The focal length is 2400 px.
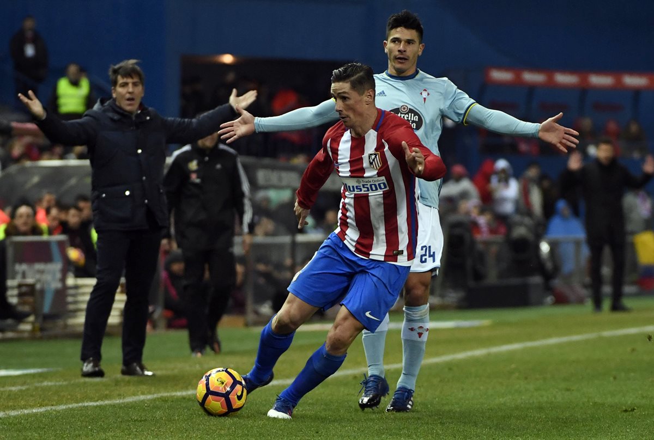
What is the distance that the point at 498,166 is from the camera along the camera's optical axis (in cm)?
4906

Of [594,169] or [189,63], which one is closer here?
[594,169]

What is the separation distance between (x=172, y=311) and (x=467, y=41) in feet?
94.8

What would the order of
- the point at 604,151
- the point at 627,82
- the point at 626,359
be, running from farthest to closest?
the point at 627,82, the point at 604,151, the point at 626,359

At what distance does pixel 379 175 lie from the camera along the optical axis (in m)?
13.3

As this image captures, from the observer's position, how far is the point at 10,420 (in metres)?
13.1

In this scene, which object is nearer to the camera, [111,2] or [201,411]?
[201,411]

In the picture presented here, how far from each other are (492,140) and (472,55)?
3366mm

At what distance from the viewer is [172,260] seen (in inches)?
1201

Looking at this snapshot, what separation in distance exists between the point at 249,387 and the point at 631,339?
11.6 metres

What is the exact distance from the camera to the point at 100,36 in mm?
50594

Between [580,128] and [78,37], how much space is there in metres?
14.1

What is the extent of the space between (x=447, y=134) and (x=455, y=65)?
228 centimetres

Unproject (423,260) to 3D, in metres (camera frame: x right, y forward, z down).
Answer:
(0.59, 14.57, 0.24)

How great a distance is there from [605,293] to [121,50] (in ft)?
40.1

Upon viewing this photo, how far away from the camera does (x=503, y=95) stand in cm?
5819

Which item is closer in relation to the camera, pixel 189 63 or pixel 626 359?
pixel 626 359

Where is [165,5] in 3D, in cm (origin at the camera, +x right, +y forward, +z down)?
(-341, 5075, -455)

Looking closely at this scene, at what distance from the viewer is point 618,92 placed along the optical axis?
2457 inches

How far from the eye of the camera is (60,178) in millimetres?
33875

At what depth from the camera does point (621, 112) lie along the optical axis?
63.0 metres

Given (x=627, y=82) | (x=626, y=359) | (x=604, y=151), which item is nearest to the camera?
(x=626, y=359)

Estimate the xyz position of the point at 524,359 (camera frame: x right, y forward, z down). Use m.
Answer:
(1.77, 21.44, 1.24)
